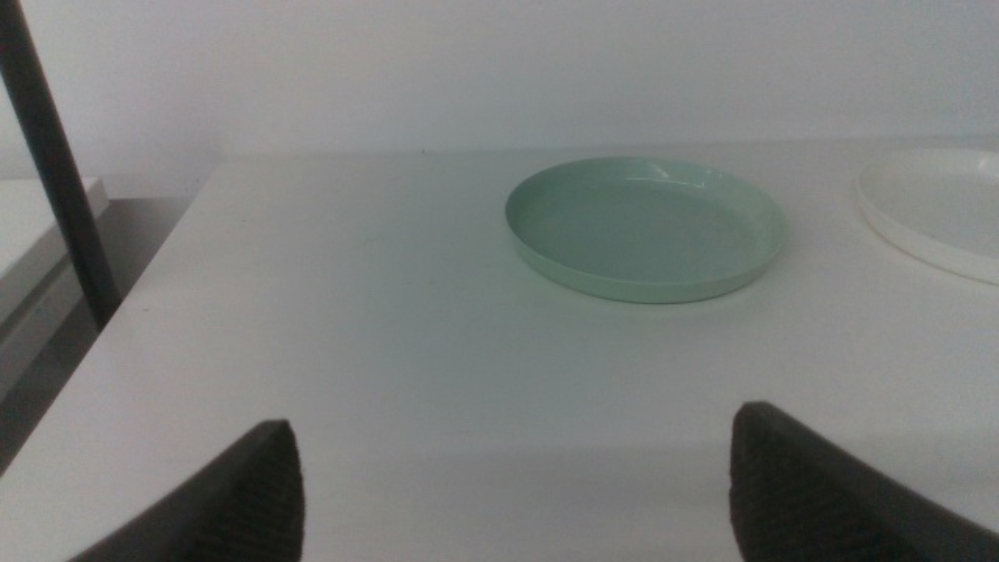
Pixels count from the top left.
To line up with the green bowl at pixel (x=647, y=227), the gripper must shift right.
The left/right displacement of the dark post at pixel (x=56, y=156) relative to the tool tip is 24.2 cm to the left.
Along where the gripper points, the separation between its tips and the green bowl at pixel (x=647, y=227) is 38.4 cm.
